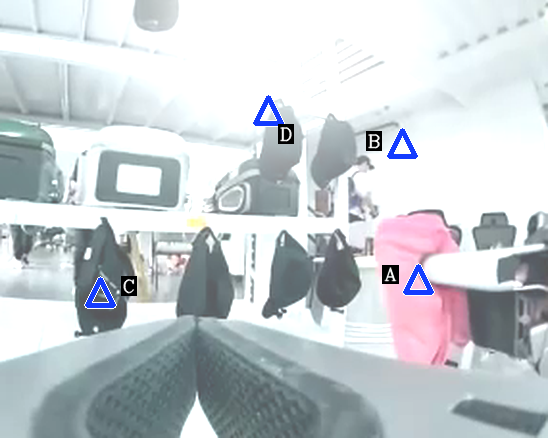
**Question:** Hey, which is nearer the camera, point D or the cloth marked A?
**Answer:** cloth marked A

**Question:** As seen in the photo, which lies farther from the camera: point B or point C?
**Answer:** point B

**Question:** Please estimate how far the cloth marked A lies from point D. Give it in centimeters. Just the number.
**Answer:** 89.3

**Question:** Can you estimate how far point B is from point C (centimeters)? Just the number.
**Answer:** 469.1

